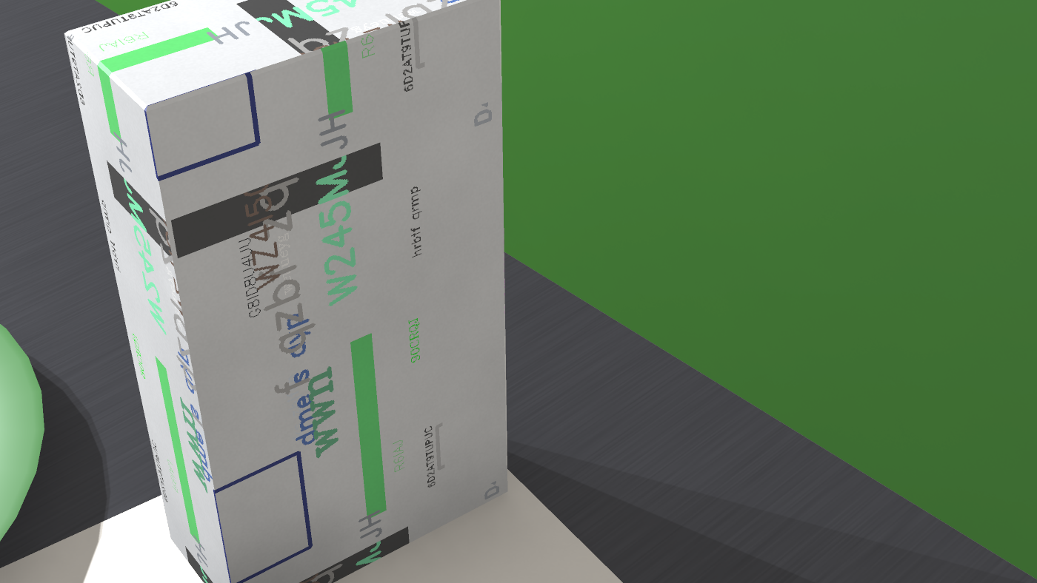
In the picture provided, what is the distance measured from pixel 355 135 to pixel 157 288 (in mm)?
60

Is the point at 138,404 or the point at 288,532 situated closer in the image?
the point at 288,532

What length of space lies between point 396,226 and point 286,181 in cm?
3.8

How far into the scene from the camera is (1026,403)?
551 millimetres

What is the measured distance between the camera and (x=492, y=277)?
41.2 cm

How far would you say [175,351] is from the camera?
0.37 meters

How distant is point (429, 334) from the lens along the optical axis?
408mm

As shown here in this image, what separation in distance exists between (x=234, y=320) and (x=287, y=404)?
0.03m

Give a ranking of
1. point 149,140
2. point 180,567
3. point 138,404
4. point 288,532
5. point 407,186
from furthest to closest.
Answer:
point 138,404 > point 180,567 > point 288,532 > point 407,186 > point 149,140

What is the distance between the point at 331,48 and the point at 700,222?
323 millimetres

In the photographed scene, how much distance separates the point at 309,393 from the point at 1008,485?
30.6 centimetres

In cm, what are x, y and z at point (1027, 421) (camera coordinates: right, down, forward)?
(18.7, 4.8, 55.4)

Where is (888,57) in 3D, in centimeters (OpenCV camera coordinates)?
(13.0, -8.2, 52.9)

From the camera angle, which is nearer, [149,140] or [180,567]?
[149,140]

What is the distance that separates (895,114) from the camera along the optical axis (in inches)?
21.17

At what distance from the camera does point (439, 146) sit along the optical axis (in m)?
0.38

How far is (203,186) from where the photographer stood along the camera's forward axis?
339mm

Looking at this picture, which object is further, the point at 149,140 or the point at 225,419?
the point at 225,419

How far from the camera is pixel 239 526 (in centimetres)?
40.1

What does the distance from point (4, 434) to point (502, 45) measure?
310 mm

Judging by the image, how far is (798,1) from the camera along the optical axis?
54.8 cm

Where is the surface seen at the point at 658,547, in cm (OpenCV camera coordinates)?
(4.2, 7.6, 44.8)

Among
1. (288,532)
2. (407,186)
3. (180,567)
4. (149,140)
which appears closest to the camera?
(149,140)
